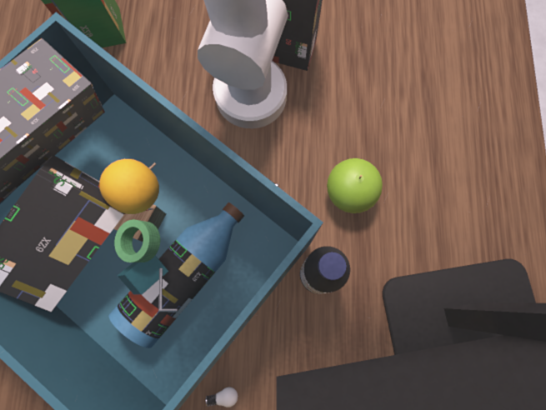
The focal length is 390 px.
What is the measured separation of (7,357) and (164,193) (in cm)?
28.1

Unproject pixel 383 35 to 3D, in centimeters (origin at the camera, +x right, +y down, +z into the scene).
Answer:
(19.1, -29.1, 65.9)

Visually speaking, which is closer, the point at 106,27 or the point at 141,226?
the point at 141,226

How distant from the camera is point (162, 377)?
0.530m

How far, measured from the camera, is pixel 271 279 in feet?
1.296

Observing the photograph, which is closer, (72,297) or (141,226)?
(141,226)

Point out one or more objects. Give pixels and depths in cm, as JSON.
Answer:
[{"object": "bulb", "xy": [222, 397], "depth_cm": 50.5}, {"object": "box", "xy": [46, 237], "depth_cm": 45.2}, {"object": "bottle", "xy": [179, 279], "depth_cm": 49.4}]

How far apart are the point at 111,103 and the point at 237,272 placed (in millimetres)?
335

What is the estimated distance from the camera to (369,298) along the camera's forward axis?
0.554m

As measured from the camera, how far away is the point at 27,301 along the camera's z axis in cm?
47.1

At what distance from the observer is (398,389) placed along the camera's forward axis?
0.273 metres

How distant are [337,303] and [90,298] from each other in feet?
1.146

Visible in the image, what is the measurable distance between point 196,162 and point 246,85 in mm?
157

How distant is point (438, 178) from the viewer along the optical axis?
0.596 metres

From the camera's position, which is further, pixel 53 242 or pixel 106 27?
pixel 106 27

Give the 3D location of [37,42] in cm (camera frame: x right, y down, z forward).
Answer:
(-24.2, -16.7, 41.5)

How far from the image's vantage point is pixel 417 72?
0.641 meters

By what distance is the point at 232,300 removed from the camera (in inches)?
21.77
